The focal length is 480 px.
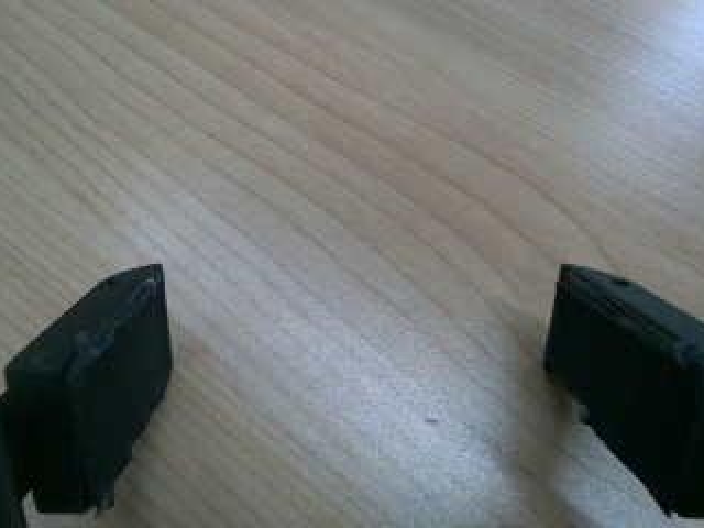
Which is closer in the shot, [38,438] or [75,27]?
[38,438]

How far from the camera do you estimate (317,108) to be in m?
0.138

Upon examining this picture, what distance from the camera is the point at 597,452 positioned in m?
0.098

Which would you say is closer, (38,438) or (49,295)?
(38,438)

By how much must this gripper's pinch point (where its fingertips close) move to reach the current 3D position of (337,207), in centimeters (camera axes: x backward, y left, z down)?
(-1.0, 0.4, -2.1)

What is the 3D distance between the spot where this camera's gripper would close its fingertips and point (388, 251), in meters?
0.013

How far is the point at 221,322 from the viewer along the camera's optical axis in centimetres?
10.6

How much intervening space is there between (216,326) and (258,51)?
0.302 ft

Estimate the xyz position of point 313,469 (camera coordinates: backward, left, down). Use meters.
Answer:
(-0.093, 0.008, 0.040)

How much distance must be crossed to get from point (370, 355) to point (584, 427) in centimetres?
4.5

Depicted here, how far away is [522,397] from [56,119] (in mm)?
142

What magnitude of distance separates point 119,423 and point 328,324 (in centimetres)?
5.0

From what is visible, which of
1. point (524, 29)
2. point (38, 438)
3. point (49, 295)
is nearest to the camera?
point (38, 438)

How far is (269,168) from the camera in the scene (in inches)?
5.00

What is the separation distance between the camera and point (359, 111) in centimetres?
13.9

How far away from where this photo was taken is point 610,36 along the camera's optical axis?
160 mm

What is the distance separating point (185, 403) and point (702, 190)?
139 millimetres

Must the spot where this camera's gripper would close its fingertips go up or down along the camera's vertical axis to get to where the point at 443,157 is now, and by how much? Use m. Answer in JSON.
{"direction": "up", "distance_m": 0.035}

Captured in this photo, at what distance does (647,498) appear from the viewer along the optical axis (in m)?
0.095

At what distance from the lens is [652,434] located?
0.067 metres

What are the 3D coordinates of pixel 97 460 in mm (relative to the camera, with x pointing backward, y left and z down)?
(-61, 34, 26)

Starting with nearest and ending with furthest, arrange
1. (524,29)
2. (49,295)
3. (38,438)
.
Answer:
(38,438), (49,295), (524,29)

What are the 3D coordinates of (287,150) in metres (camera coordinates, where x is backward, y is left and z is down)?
(-0.130, 0.018, -0.031)

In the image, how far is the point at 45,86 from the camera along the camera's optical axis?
137 mm

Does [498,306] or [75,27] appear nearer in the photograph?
[498,306]

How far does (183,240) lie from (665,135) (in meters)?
0.135

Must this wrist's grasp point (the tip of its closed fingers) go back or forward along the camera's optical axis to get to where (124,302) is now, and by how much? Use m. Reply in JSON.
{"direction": "back", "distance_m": 0.043}
